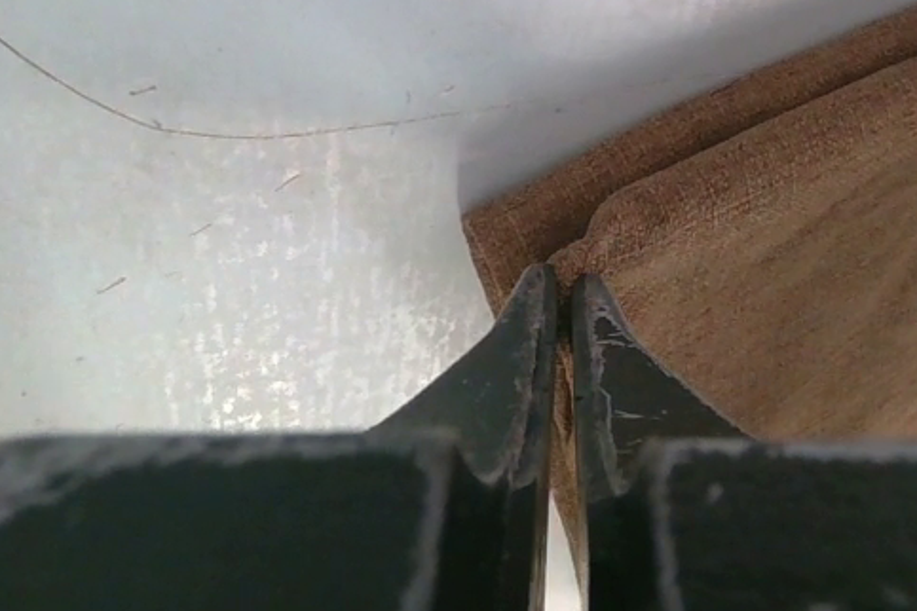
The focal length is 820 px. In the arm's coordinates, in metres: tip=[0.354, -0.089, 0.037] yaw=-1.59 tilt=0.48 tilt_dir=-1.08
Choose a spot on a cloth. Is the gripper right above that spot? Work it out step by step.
Cloth: at (872, 230)
Where the gripper would land: (527, 224)
Gap right in the picture ≈ 0.092 m
Gap up in the picture ≈ -0.030 m
Picture right, in the arm's axes = (cos(yaw), sin(yaw)) = (cos(-1.59), sin(-1.59)) = (-0.019, -1.000)
Picture up, in the arm's axes = (-sin(yaw), cos(yaw)) = (1.000, -0.019)
Move = gap right * picture right + gap up * picture up = 0.092 * (-0.019, -1.000) + (-0.030) * (1.000, -0.019) = (-0.032, -0.091) m
Goal = tip + move = (0.354, -0.089) + (-0.032, -0.091) = (0.322, -0.180) m
Length of the move = sqrt((-0.032)^2 + (-0.091)^2) = 0.096 m
Lined up (within 0.02 m)? 0.096 >= 0.02, so no
